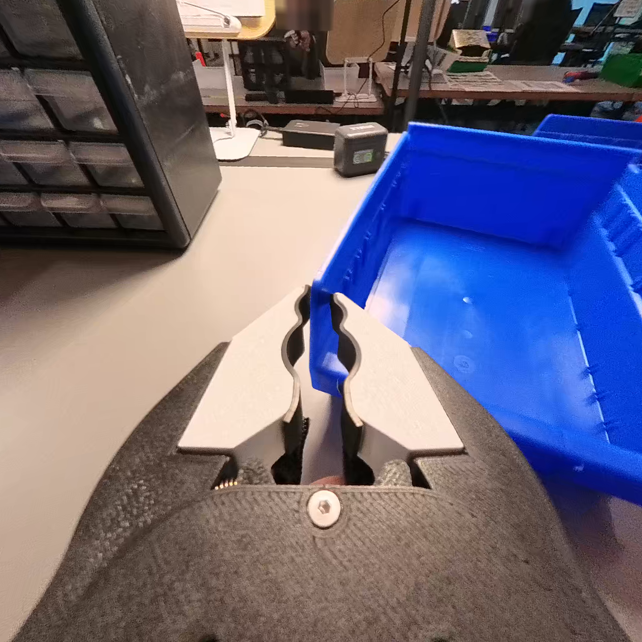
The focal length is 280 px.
Prompt: How far from the camera would you say the spot at pixel [602, 447] is? Use centimetres. Round it. Tell me briefly.
Response: 12 cm from the camera.

Prompt: what is distance of the spot at pixel [143, 65] to the camera
Use centimetres. Round it. Answer in a sentence.
Response: I'd estimate 23 cm.

Prompt: Tell which is farther away: the cabinet at [101, 112] or the grey battery block at [359, 149]. Answer in a sentence.
Response: The farther one is the grey battery block.

Prompt: Quick one: how much further out is the spot at pixel [581, 109] than the spot at pixel [464, 358]? Use centimetres. Round it. Tell me briefly.
Response: 131 cm more distance.

Prompt: which one is more distant the spot at pixel [43, 334] or the spot at pixel [369, 410]
Tell me briefly.
Response: the spot at pixel [43, 334]

Prompt: How far is it from the spot at pixel [342, 101] over to the grey battery block at [359, 149]? Use centimetres. Round it. Answer in a sentence.
Response: My estimate is 139 cm.

Prompt: Find the distance between the spot at pixel [342, 101] and the camera. Use centimetres. Round it. Tell me briefly.
Response: 147 cm, roughly.

